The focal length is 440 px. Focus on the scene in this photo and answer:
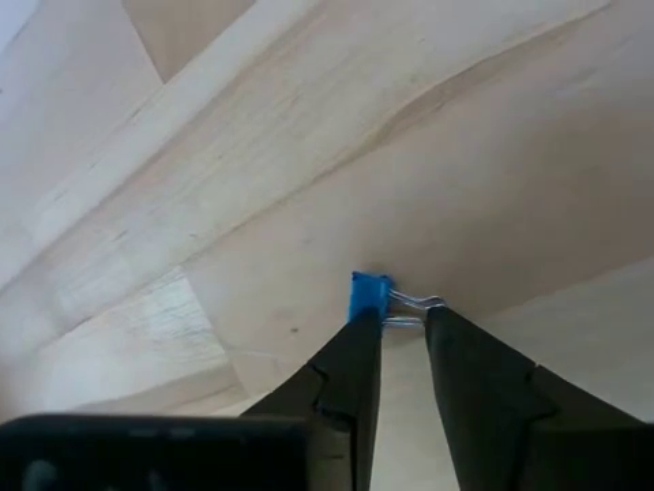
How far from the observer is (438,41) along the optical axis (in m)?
0.09

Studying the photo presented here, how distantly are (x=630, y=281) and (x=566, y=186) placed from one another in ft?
0.08

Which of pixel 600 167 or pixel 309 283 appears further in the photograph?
pixel 309 283

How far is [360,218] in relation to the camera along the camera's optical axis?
10.9 centimetres

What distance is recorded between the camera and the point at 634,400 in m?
0.09

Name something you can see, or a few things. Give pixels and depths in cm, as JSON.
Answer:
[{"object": "small blue binder clip", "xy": [372, 299], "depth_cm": 10.7}]

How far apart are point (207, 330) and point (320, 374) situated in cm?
7.7

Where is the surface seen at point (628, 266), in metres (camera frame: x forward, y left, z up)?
(0.086, -0.062, -0.004)

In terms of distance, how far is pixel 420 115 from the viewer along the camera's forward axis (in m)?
0.10

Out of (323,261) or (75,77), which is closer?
(323,261)

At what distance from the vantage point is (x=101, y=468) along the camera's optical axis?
36 mm

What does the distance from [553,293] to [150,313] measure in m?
0.12

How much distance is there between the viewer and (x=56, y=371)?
0.577 feet

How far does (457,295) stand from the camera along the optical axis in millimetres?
102

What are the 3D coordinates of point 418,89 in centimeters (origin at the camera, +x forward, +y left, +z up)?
(9.7, -2.0, 3.5)

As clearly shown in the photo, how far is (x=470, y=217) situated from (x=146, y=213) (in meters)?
0.10

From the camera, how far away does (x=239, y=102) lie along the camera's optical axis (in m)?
0.12

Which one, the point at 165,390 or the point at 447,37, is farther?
the point at 165,390
